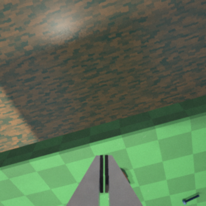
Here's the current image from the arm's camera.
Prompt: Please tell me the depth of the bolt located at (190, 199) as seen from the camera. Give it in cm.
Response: Its depth is about 21.5 centimetres.

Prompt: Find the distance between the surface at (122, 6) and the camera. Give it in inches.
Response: Maybe 33.2 inches.

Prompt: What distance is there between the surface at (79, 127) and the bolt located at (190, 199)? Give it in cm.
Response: Somewhere around 103.5 centimetres.

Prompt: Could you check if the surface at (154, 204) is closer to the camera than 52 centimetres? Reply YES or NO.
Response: YES.

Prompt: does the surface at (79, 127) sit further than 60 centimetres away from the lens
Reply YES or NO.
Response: YES.

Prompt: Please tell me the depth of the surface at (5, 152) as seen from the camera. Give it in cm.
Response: The surface at (5, 152) sits about 20.6 centimetres away.

